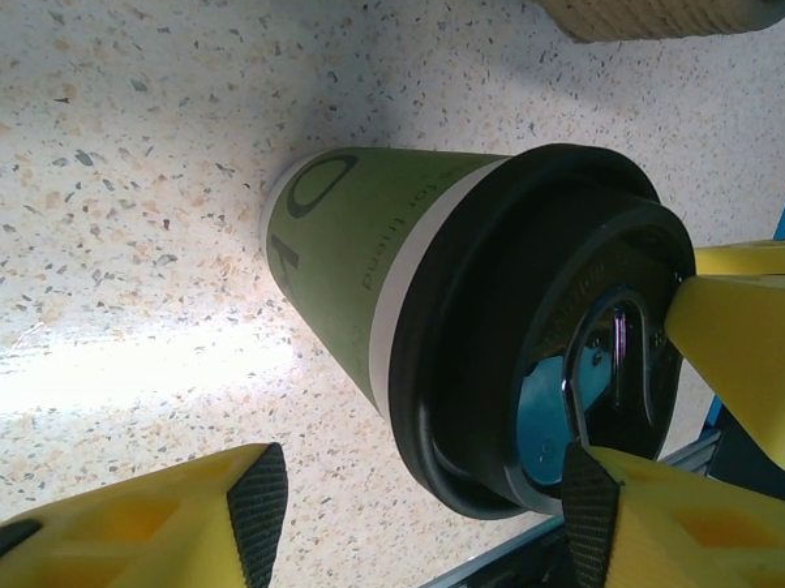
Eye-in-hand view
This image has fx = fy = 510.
Prompt: What's the left/right, up/down, in/out move that gets the jaws onto the black-lidded yellow-green paper coffee cup?
(A) 0.004 m right, 0.034 m down and 0.012 m forward
(B) 0.004 m right, 0.034 m up and 0.012 m forward
Response: (B)

